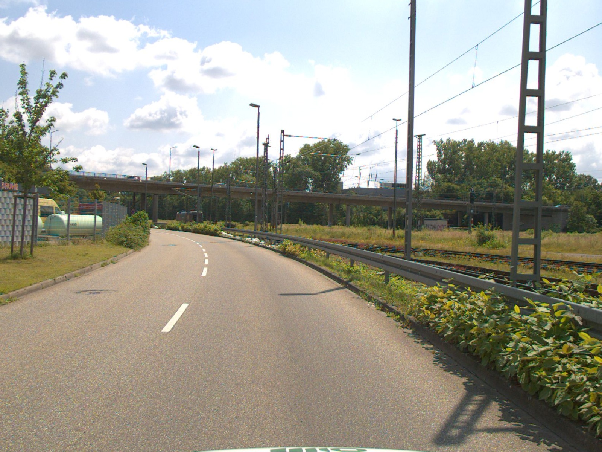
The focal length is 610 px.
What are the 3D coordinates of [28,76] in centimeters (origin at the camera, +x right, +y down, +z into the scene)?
(-892, -466, 1962)

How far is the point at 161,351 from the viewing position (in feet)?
23.7

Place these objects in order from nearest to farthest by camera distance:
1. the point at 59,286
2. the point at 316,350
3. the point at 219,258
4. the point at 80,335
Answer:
the point at 316,350 < the point at 80,335 < the point at 59,286 < the point at 219,258

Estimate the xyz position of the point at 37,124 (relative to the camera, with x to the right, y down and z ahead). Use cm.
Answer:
(-852, -311, 1937)

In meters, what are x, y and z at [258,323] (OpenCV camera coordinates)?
(-0.65, 1.44, 9.35)

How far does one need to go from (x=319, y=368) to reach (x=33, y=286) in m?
9.02

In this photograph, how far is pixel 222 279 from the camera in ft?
53.7

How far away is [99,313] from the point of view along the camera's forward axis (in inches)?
392

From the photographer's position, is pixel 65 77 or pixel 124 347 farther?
pixel 65 77

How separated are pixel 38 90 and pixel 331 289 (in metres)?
12.4

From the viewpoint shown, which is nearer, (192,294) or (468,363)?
(468,363)

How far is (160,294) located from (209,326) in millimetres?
4189

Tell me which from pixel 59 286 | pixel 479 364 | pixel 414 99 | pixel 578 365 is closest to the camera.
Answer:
pixel 578 365

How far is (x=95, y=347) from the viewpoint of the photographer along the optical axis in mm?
7390

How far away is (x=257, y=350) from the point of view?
7224mm

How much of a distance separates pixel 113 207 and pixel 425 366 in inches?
1309

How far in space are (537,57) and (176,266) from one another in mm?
14318

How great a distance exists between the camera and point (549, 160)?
7.86m

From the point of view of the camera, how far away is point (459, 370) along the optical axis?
6.40 metres

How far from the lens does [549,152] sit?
789 cm

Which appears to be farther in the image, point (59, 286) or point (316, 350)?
point (59, 286)

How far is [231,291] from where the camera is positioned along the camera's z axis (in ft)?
43.8

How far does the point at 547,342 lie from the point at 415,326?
3719 millimetres
